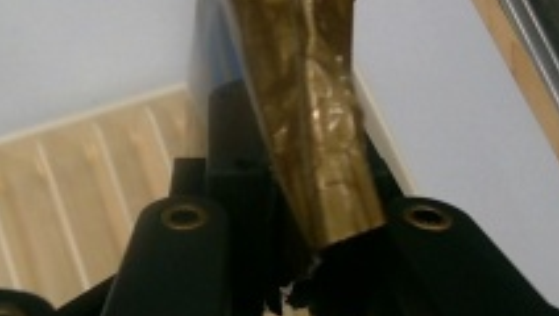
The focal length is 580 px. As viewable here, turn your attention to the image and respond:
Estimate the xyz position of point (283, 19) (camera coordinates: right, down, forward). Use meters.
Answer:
(0.000, -0.018, 0.074)

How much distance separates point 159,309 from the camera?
0.06 m

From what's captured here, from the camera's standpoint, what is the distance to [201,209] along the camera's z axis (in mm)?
77

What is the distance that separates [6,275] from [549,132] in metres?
0.35

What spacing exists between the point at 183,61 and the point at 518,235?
9.06 inches

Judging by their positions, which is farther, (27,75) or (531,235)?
(531,235)

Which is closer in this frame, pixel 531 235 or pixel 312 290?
pixel 312 290

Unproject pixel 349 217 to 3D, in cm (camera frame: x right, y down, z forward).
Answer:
(0.8, 0.7, 7.2)

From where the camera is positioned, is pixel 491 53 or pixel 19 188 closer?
pixel 19 188

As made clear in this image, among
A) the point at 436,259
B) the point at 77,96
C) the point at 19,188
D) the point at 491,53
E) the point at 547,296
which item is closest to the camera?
the point at 436,259

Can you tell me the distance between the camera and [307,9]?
0.239 ft

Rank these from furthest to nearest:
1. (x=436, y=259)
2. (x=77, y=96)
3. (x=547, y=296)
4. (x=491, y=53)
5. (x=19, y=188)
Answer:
(x=491, y=53) > (x=547, y=296) > (x=77, y=96) > (x=19, y=188) > (x=436, y=259)

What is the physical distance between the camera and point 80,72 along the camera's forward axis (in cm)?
31.2

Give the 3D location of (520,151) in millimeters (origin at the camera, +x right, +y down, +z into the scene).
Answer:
(154, -5, 390)

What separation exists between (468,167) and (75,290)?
9.64 inches

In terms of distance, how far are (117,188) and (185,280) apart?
244 millimetres

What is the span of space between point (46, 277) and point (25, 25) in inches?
5.59

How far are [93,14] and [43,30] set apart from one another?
0.03 meters

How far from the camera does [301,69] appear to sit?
0.240ft

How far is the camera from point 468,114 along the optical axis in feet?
1.26

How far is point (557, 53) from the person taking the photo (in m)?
1.31

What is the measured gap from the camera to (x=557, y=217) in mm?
387

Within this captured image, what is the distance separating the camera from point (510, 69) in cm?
40.5
